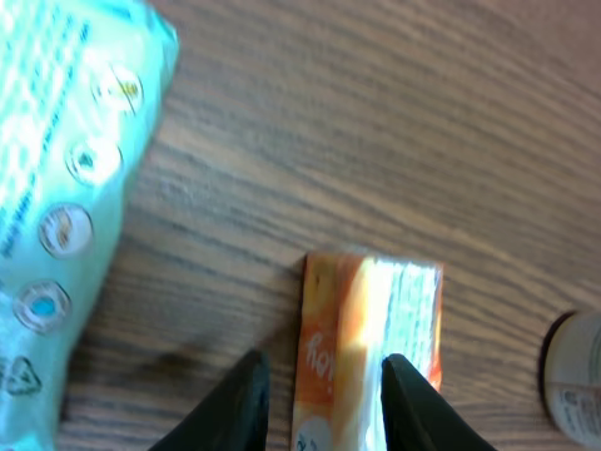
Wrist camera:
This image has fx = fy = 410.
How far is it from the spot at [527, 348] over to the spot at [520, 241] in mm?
About 54mm.

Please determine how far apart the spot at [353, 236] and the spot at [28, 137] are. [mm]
About 107mm.

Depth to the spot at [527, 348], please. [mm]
About 195mm.

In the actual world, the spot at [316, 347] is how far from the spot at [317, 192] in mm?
About 61mm.

